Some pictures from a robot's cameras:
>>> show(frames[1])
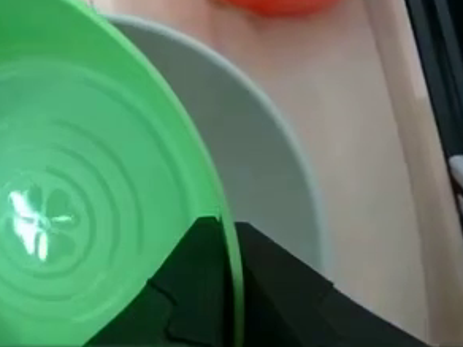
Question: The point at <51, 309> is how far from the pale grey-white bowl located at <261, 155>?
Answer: 3.3 inches

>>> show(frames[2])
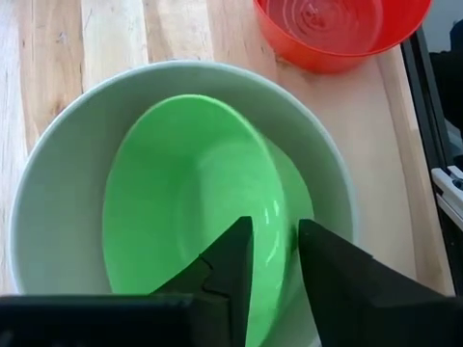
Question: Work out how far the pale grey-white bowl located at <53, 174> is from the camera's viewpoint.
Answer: 5.6 inches

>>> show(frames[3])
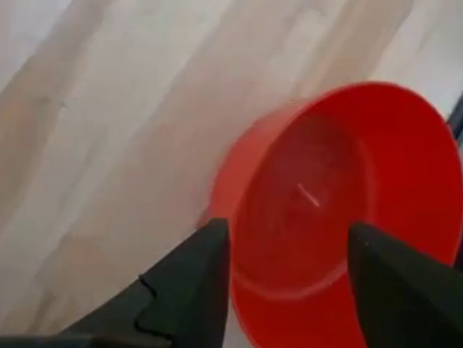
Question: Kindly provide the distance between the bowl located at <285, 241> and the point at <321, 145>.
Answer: 1.9 inches

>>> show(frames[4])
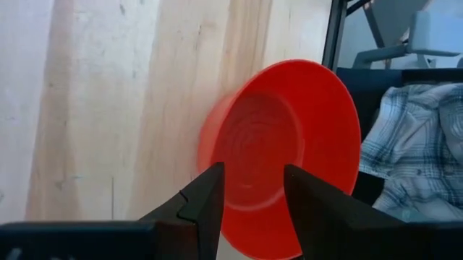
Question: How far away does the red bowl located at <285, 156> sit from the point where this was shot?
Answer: 7.6 inches

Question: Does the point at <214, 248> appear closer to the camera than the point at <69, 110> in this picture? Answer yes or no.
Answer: yes

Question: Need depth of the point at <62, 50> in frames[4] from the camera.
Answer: 4.4 inches

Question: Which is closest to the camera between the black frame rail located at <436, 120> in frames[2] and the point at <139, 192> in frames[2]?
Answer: the point at <139, 192> in frames[2]

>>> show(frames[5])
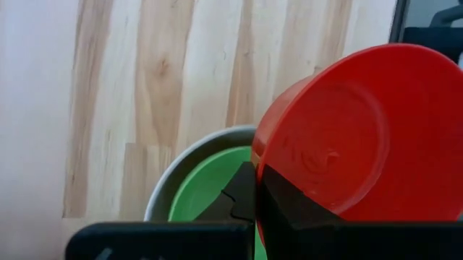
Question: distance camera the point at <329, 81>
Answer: 5.5 inches

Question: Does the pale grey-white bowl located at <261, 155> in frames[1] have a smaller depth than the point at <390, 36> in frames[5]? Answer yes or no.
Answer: yes

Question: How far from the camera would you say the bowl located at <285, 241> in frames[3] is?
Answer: 8.9 inches

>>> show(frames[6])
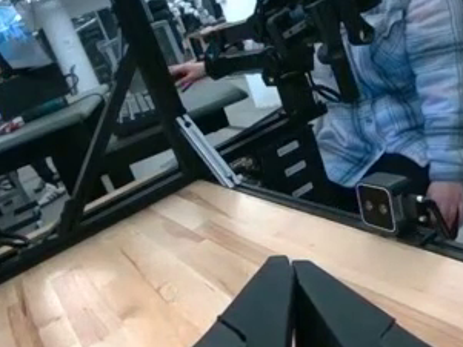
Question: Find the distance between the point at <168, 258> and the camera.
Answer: 23.7 inches

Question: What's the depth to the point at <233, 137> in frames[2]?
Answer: 5.3 inches

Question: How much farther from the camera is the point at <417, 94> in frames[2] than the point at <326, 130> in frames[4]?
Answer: 1.7 inches

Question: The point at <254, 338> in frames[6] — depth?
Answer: 2.7 inches

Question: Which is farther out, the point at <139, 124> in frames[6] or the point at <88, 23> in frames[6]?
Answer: the point at <88, 23> in frames[6]

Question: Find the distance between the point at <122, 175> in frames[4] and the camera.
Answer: 5.2 inches

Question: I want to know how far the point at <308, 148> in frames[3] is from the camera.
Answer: 8.7 inches

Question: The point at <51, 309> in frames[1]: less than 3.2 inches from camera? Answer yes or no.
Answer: no

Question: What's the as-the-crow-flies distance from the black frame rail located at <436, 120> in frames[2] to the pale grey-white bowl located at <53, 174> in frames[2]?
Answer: 9.7 inches

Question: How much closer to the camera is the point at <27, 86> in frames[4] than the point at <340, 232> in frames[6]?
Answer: 15.7 inches

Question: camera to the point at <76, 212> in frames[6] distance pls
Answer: 30.5 inches

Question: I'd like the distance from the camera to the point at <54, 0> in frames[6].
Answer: 195.3 inches

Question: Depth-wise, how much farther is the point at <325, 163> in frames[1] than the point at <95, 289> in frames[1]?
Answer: 3.9 inches

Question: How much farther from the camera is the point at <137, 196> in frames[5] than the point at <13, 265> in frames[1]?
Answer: 2.6 inches

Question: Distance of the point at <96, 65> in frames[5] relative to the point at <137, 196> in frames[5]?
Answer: 4.6 inches

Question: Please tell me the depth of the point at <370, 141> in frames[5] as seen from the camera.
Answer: 6.2 inches

